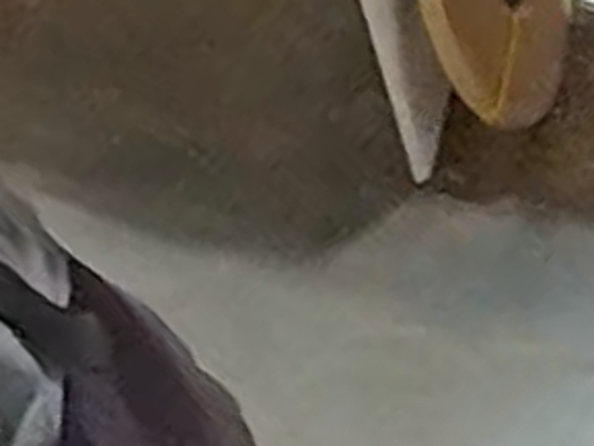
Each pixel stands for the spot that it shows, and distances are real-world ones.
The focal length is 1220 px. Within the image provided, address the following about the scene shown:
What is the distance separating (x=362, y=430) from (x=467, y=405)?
0.119m

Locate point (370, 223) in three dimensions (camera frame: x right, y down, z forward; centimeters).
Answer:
(9.3, 0.0, 153.9)

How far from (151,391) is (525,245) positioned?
31.69 inches

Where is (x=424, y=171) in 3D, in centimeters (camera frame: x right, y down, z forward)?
(15.9, -6.4, 153.0)

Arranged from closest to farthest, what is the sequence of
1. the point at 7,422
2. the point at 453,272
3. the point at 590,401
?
the point at 7,422
the point at 590,401
the point at 453,272

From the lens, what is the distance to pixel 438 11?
130.0 cm

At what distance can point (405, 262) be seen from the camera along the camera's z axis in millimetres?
1494

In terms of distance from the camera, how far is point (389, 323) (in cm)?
145.3

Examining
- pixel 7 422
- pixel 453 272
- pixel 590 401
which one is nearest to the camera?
pixel 7 422

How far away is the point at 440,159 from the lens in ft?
4.994

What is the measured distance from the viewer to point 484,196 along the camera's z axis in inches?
59.11

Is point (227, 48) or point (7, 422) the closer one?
point (7, 422)

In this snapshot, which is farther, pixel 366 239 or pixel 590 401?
pixel 366 239

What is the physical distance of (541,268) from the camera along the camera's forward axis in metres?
1.454

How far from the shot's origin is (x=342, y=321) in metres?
1.465

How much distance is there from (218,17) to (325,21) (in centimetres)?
14.2

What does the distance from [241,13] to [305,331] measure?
0.432 m

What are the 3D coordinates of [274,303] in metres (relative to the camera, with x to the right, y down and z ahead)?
(-0.025, 0.095, 1.484)

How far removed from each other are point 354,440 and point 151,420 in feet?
2.092

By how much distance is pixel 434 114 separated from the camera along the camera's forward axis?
150.8 centimetres

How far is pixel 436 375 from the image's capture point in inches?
55.21

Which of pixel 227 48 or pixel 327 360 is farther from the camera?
pixel 227 48

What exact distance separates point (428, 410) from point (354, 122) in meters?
0.394
